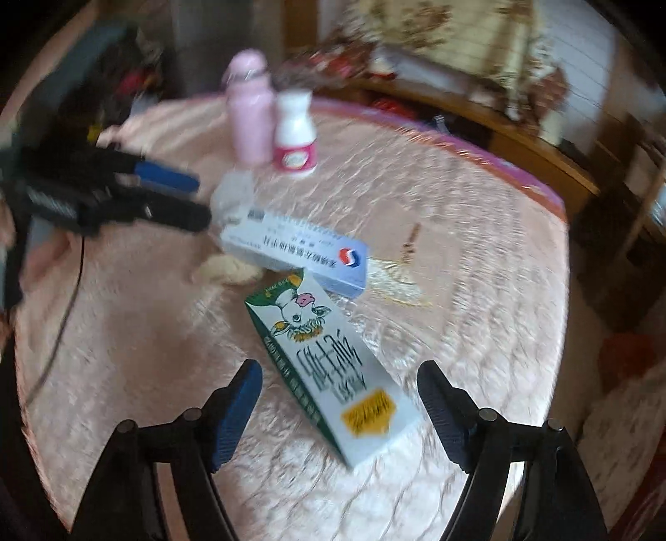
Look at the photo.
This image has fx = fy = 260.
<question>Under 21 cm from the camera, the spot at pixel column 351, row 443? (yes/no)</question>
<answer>yes</answer>
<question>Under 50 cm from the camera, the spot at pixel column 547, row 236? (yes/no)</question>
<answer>yes</answer>
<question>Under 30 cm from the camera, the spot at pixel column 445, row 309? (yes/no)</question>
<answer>yes</answer>
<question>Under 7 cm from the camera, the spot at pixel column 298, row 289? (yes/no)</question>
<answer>no</answer>
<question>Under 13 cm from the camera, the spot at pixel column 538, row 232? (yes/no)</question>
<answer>no</answer>
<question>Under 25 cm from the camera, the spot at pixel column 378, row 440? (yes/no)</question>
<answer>yes</answer>
